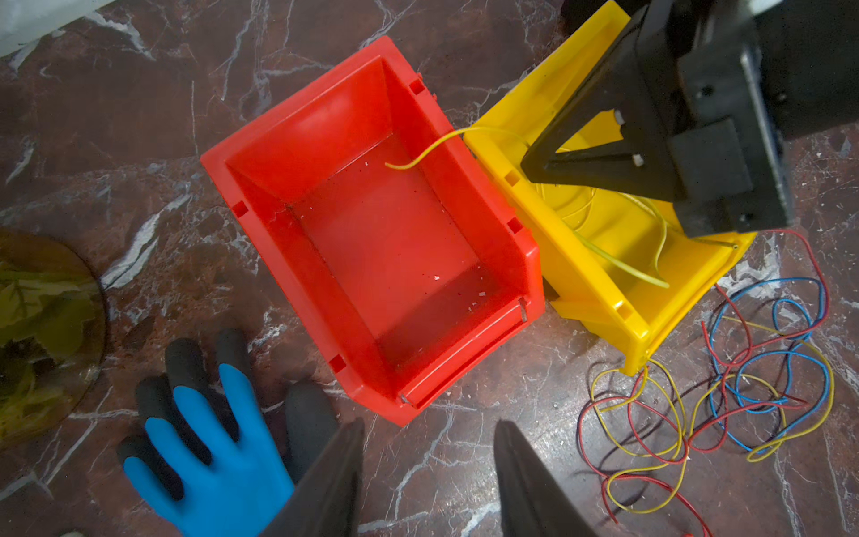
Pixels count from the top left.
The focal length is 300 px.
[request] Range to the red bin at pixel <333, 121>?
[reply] 7.3 in
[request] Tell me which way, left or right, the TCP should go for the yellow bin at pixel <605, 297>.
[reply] Right
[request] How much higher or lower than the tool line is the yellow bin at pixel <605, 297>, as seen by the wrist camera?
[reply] 0.1 in up
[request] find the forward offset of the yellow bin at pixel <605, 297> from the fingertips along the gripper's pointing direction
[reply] 2.9 in
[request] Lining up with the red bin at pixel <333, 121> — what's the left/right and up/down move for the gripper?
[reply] 2.3 in left, then 3.1 in up
